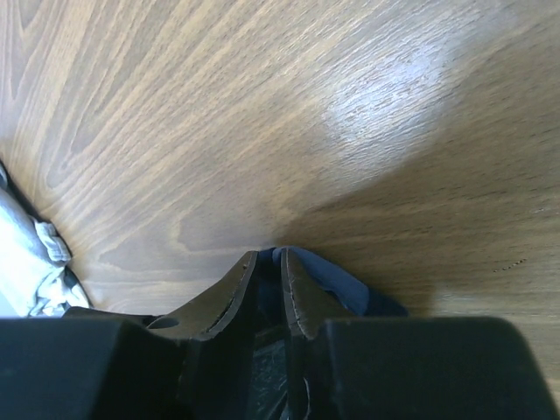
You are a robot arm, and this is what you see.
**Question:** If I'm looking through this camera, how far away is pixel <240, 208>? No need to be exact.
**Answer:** Looks like 0.17 m.

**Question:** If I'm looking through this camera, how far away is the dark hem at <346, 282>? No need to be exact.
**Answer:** Looks like 0.14 m.

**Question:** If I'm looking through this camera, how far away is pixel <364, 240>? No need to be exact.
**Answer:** Looks like 0.13 m.

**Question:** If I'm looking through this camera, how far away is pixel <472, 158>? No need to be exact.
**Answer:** Looks like 0.09 m.

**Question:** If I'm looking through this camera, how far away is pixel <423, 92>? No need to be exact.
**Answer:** Looks like 0.09 m.

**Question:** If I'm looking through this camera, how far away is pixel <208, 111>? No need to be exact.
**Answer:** Looks like 0.15 m.

